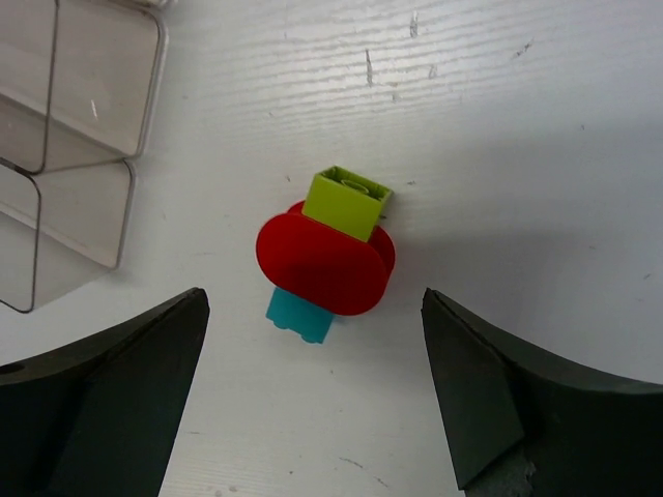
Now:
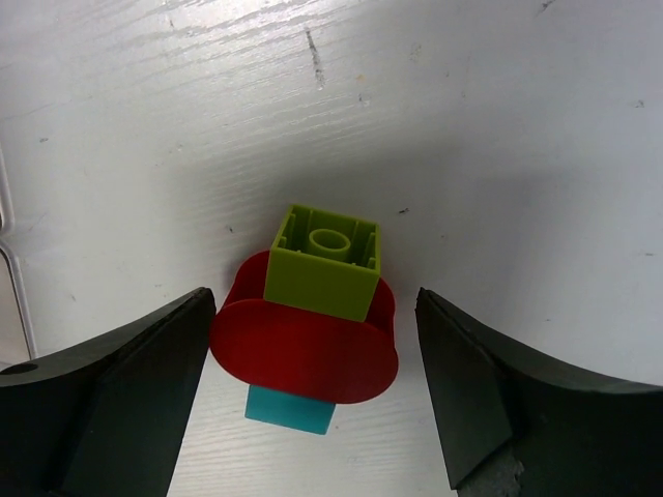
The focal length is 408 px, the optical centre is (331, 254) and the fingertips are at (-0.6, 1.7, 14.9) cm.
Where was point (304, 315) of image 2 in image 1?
[325, 229]
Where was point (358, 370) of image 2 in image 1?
[356, 283]
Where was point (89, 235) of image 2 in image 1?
[191, 168]
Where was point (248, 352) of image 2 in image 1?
[279, 255]
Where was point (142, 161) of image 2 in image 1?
[242, 121]
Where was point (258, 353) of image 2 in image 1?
[286, 257]
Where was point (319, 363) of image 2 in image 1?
[328, 273]
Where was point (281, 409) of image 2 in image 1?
[292, 314]
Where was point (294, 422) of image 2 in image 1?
[300, 328]
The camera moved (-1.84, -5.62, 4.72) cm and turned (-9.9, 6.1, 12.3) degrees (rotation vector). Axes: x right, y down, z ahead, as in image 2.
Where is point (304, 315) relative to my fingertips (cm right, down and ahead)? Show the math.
Same point in image 1: (325, 229)
Lens distortion: small
Corrected for the turn = (325, 229) rotated by (9.9, -6.1, -12.3) degrees = (268, 163)
Parallax in y = 163 - 315 = -152 px
Pixels from centre = 163 - 254 = -91 px
Depth = (focal length * move down - pixels from centre * move ahead) / parallax = (408 * (-5.62) - (-91) * 4.72) / (-152) = (-2292.96 - (-429.52)) / (-152) = -1863.44 / (-152) = 12.3 cm
Right of the camera = (x - centre x) * depth / focal length = (304 - 331) * 12.3 / 408 = -0.8 cm
Down from the camera = (y - centre y) * depth / focal length = (315 - 254) * 12.3 / 408 = 1.8 cm
From the fingertips = (right, down, depth) - fingertips = (-0.8, 1.8, 12.3) - (-0.6, 1.7, 14.9) = (-0.2, 0.1, -2.6) cm
Between the fingers? no
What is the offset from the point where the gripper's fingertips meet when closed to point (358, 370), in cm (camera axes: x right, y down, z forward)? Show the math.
Same point in image 1: (356, 283)
Lens distortion: small
Corrected for the turn = (356, 283) rotated by (9.9, -6.1, -12.3) degrees = (311, 211)
Parallax in y = 211 - 370 = -159 px
Pixels from centre = 211 - 254 = -43 px
Depth = (focal length * move down - pixels from centre * move ahead) / parallax = (408 * (-5.62) - (-43) * 4.72) / (-159) = (-2292.96 - (-202.96)) / (-159) = -2090 / (-159) = 13.1 cm
Right of the camera = (x - centre x) * depth / focal length = (358 - 331) * 13.1 / 408 = 0.9 cm
Down from the camera = (y - centre y) * depth / focal length = (370 - 254) * 13.1 / 408 = 3.7 cm
From the fingertips = (right, down, depth) - fingertips = (0.9, 3.7, 13.1) - (-0.6, 1.7, 14.9) = (1.5, 2.0, -1.8) cm
Between the fingers? maybe
